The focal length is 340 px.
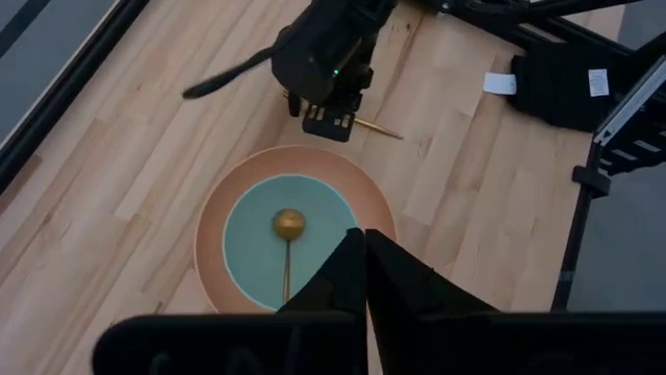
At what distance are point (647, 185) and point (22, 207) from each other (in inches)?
61.04

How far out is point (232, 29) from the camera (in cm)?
51.6

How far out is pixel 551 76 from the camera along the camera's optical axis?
0.532 meters

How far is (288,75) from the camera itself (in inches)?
11.66

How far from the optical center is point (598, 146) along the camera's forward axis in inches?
21.56

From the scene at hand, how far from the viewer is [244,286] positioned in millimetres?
362

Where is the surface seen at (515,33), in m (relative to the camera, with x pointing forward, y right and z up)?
(0.563, 0.303, 0.265)

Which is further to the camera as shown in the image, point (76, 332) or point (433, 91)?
point (433, 91)

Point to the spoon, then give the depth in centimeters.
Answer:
(288, 238), 42.7 centimeters

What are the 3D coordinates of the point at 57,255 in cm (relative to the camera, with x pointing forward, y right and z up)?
(41.1, -34.3, -8.0)

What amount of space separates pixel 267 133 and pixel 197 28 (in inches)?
7.97

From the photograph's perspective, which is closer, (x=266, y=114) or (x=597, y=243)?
(x=266, y=114)

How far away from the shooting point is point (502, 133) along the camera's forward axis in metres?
0.530

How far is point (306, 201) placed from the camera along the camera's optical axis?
41.2cm

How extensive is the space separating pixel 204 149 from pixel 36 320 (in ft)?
0.917

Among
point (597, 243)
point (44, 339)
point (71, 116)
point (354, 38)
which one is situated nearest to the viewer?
point (354, 38)

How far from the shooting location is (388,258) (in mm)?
83

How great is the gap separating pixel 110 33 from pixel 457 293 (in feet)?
1.938
